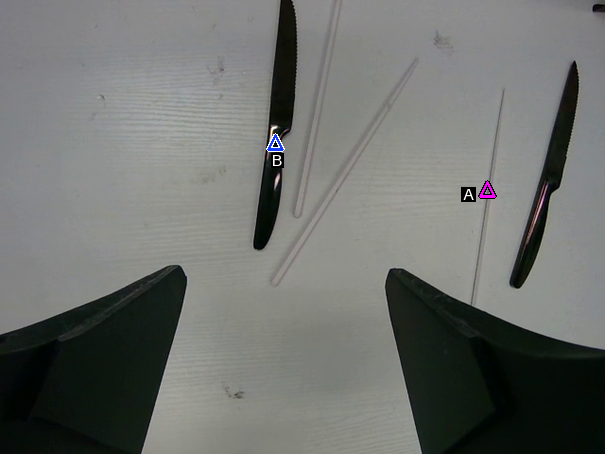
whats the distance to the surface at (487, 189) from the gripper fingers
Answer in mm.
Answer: 266 millimeters.
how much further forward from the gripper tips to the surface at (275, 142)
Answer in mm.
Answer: 169 millimeters.
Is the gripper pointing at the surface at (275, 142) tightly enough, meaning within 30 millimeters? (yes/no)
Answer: No.
